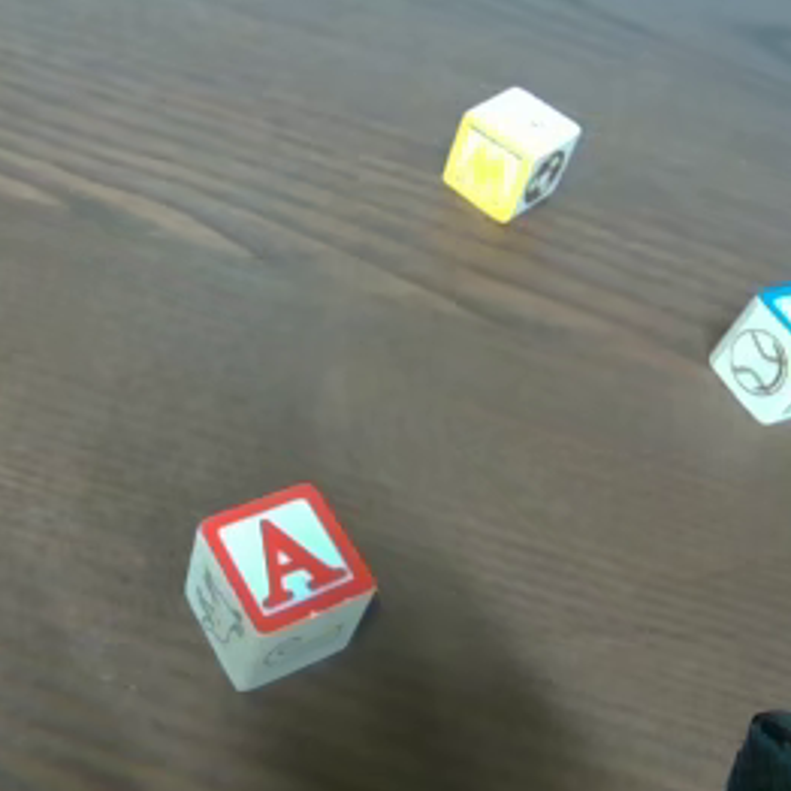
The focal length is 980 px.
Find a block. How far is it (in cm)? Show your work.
Pixel: (279, 590)
Endpoints: (240, 509), (315, 660)
Size in the image = √((315 - 240)² + (660 - 509)²) = 169 px
Physical size ≈ 3.8 cm
Depth = focal length · physical size / size in the image = 980 · 3.8 / 169 = 22.0 cm
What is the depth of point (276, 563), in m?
0.209
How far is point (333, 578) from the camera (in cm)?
20.9
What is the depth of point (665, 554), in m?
0.266
